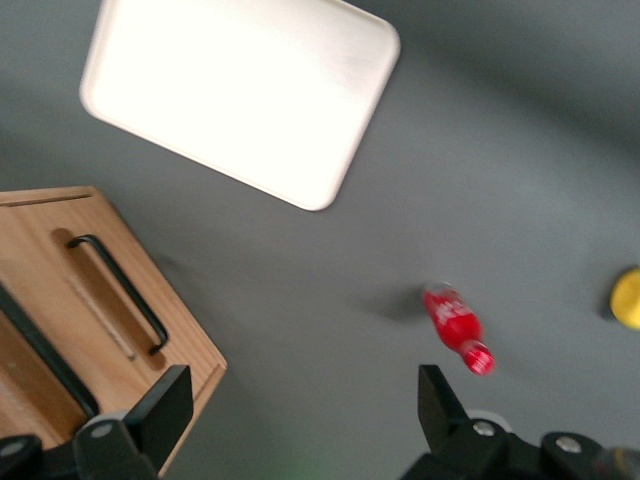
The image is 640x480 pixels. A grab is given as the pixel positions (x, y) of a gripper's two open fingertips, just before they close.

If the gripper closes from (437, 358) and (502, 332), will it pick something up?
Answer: Yes

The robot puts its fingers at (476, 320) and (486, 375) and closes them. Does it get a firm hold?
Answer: Yes

